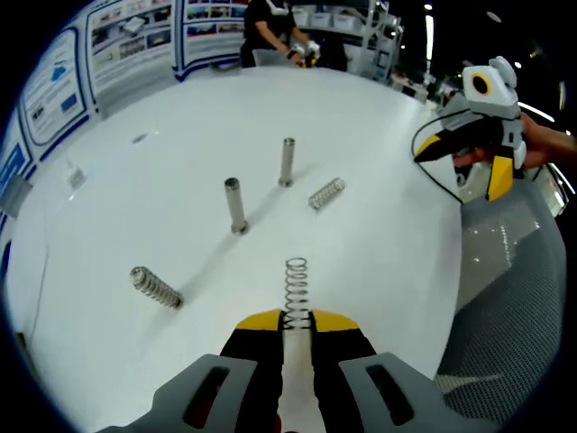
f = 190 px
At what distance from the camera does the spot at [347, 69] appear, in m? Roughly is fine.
Depth: 1.63 m.
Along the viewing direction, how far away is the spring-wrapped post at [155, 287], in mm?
It's roughly 94 mm from the lens.
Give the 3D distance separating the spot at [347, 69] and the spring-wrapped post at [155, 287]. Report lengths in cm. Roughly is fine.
Roughly 247 cm.
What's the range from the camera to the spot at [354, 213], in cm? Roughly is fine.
Somewhere near 21 cm.
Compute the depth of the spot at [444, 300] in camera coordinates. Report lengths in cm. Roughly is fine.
Close to 14 cm.
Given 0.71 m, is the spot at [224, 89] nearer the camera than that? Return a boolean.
true
